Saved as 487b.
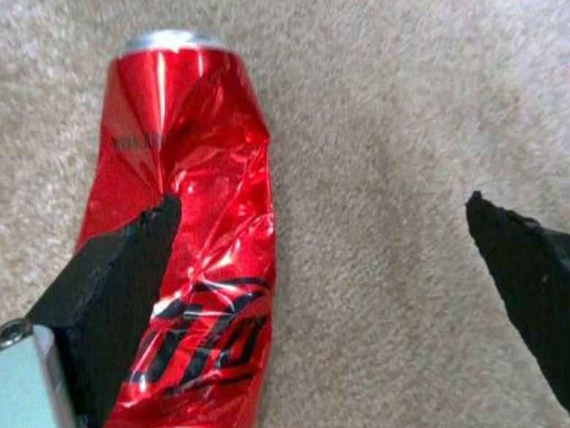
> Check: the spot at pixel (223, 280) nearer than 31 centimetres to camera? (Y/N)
Y.
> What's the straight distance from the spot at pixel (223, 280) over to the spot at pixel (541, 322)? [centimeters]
10.5
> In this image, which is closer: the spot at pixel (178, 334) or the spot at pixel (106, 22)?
spot at pixel (178, 334)
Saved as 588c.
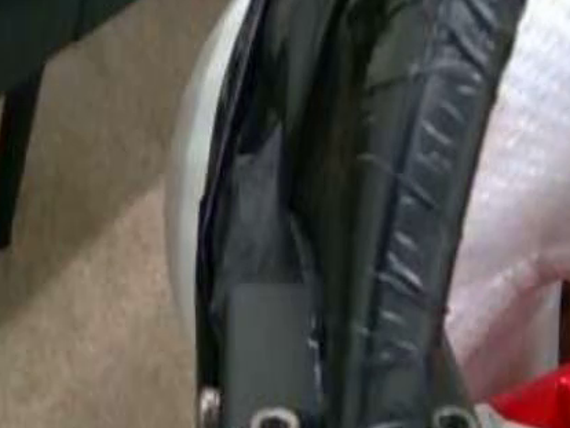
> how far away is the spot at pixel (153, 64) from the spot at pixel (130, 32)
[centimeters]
4.6
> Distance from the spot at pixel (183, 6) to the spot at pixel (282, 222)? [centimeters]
81.2
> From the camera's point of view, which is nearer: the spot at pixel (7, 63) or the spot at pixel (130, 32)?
spot at pixel (7, 63)
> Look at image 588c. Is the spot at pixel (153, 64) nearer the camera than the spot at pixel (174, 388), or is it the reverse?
spot at pixel (174, 388)
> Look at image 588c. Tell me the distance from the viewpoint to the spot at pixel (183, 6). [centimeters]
89.6
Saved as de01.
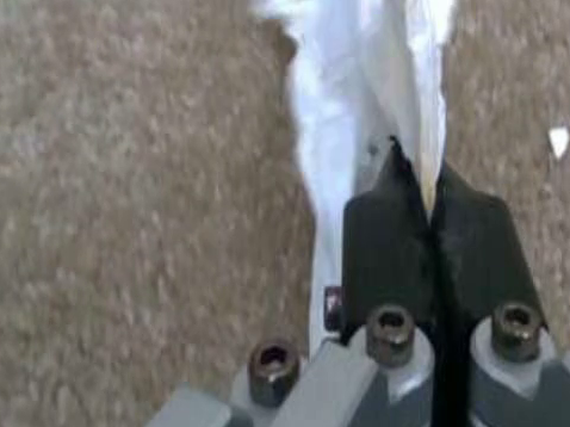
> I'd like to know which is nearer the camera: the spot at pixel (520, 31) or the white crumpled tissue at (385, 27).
white crumpled tissue at (385, 27)
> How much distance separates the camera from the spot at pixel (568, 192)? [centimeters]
13.7
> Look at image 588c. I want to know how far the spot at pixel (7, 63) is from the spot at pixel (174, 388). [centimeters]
27.4
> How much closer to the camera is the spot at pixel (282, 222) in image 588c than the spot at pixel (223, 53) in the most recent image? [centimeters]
3.4
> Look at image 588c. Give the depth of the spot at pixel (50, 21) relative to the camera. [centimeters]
42.8
